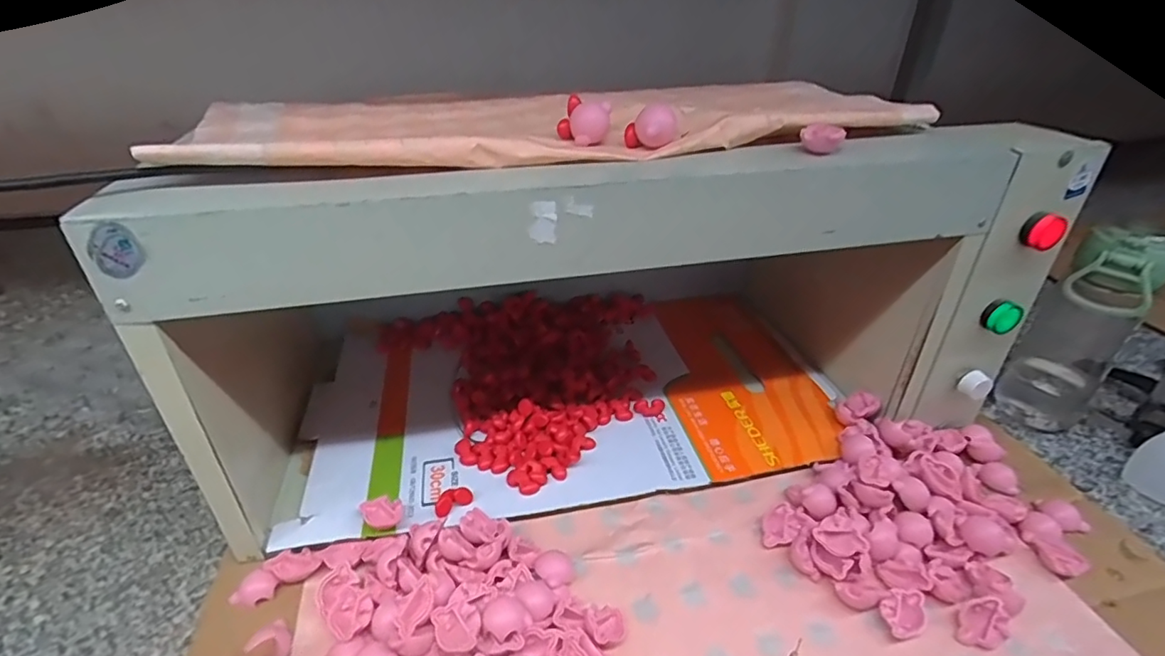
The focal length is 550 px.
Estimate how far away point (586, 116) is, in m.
0.39
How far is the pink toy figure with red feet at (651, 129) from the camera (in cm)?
39.4
